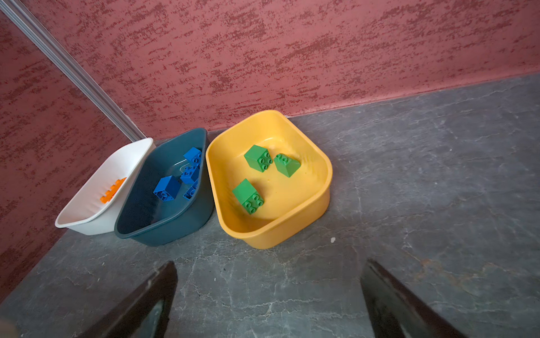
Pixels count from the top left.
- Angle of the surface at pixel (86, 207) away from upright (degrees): 3
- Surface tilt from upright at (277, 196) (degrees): 88
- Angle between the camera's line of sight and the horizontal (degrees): 43
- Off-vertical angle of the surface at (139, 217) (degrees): 6
